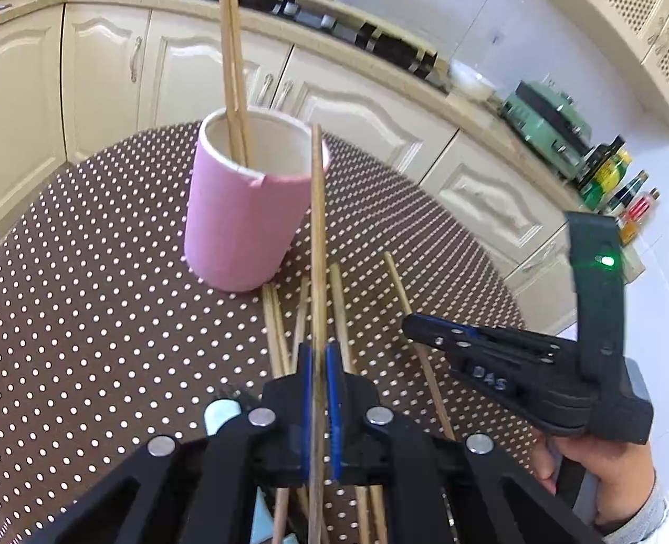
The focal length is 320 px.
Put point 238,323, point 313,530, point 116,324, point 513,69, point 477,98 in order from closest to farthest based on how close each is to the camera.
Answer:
point 313,530 → point 116,324 → point 238,323 → point 477,98 → point 513,69

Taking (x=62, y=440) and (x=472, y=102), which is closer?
(x=62, y=440)

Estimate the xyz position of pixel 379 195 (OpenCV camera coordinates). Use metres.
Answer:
(0.059, -0.099, 0.408)

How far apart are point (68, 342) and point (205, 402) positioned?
0.106 metres

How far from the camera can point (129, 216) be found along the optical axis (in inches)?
9.33

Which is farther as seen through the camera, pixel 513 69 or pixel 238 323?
pixel 513 69

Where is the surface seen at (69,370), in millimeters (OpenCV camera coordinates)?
(-172, 66, 151)

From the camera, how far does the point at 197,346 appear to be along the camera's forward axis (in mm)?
205

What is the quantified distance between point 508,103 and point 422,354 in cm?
103.3

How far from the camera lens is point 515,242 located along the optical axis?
0.840 meters

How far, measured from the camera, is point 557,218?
743mm

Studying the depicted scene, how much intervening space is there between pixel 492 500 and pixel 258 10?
0.902 m

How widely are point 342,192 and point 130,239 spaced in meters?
0.243

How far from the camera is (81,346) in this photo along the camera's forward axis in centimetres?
16.4

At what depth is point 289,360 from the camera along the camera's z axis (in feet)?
0.737

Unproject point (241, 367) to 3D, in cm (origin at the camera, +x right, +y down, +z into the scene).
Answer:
(-6.4, 6.6, 21.1)

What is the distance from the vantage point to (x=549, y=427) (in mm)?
115

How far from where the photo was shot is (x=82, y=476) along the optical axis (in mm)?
118

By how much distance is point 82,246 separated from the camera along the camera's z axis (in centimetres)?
20.2

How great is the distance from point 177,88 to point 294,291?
0.802 meters

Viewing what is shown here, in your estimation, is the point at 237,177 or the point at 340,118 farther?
the point at 340,118

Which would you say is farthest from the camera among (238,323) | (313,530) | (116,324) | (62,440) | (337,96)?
(337,96)

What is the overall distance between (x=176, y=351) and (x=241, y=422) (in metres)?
0.149
